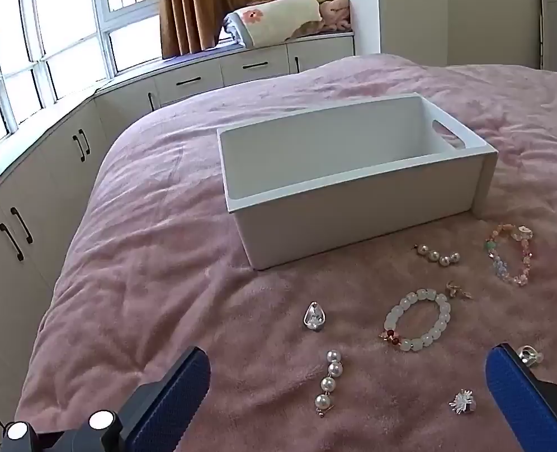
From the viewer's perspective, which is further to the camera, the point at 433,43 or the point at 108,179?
the point at 433,43

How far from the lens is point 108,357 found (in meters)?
0.30

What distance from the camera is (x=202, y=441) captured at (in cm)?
22.6

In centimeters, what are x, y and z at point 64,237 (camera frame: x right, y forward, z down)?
(-81.6, 111.7, 2.3)

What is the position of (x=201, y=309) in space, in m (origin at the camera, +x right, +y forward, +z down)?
(-0.078, 0.328, 0.081)

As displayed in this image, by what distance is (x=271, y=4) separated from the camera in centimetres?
154.1

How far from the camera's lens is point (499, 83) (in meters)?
0.81

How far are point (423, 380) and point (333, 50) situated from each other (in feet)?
6.01

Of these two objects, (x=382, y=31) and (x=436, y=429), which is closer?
(x=436, y=429)

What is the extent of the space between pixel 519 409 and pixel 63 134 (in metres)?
1.59

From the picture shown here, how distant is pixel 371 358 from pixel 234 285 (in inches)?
6.27

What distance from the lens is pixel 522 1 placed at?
1.36 meters

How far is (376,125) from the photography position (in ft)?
1.51

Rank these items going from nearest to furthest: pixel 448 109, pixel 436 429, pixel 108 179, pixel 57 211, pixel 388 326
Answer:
1. pixel 436 429
2. pixel 388 326
3. pixel 448 109
4. pixel 108 179
5. pixel 57 211

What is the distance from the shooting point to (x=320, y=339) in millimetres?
285

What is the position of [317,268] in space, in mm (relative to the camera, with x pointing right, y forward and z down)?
(40, 352, 44)

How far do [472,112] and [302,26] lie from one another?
1391 mm

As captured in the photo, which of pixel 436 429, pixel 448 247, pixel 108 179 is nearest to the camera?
pixel 436 429

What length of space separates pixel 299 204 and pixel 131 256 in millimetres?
237

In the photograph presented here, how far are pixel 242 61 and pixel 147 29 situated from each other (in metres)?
0.93

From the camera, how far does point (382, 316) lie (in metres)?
0.29

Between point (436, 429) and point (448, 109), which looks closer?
point (436, 429)

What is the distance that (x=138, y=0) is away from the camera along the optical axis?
1876mm
